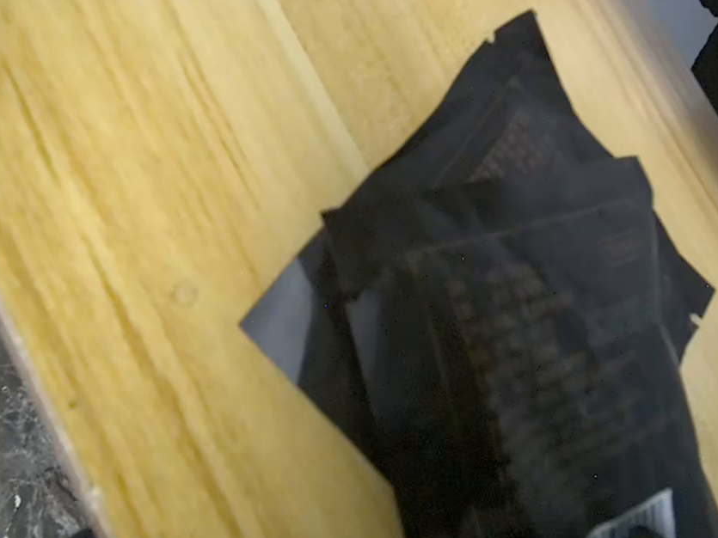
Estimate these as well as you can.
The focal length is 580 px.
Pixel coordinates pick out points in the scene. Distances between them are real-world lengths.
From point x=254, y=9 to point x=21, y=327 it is 6.1 cm.
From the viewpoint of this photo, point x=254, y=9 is 9.9 cm away.
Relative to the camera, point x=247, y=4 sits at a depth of 9.8 cm.
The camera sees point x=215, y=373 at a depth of 7.9 cm.
